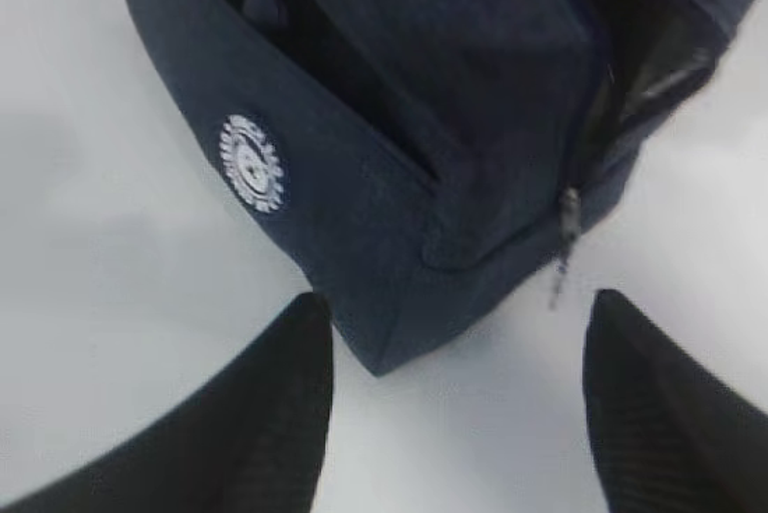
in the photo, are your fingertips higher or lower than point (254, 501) Higher.
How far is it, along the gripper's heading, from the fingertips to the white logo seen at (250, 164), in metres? 0.115 m.
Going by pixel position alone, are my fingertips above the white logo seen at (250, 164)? No.
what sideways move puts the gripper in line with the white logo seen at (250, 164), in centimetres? Left 6.9 cm.
